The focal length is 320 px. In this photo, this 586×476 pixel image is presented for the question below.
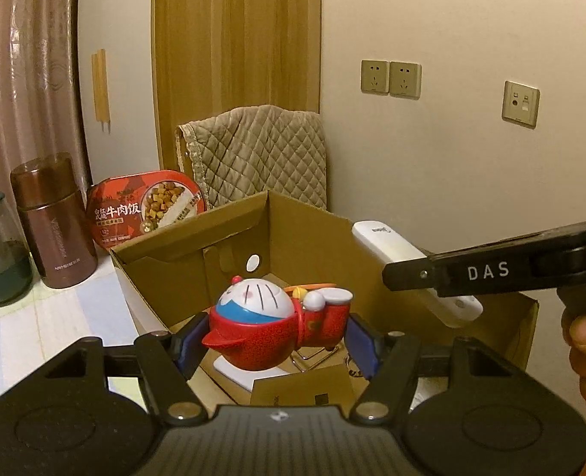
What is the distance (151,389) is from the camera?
6.5cm

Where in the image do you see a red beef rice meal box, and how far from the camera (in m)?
(146,209), 0.490 m

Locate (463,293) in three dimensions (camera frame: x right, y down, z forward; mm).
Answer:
(80, 26, 134)

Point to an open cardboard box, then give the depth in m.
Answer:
[305,226], 0.379 m

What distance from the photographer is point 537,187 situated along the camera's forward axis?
1.834 feet

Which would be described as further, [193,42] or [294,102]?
[294,102]

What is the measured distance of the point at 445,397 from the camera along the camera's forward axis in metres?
0.060

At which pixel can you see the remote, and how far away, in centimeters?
[396, 245], 22.3 centimeters

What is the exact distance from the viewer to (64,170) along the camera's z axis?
0.367m

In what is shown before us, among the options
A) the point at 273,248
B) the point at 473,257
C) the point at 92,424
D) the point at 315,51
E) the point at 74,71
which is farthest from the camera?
the point at 74,71

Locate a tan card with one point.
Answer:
(300, 391)

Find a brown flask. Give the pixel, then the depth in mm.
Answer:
(54, 222), 370 mm

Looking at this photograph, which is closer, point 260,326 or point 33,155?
point 260,326

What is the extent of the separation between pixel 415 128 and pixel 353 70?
23.6cm

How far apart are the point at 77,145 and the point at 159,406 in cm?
139.3

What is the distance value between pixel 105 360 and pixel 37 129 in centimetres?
136.4

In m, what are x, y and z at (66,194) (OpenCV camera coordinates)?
(-0.329, -0.064, 0.379)

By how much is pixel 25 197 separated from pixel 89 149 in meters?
0.904

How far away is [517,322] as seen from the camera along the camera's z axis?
0.220 meters

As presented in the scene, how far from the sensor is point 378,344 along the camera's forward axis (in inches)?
4.15

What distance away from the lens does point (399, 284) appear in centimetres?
18.4

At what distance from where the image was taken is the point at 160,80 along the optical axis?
527 millimetres
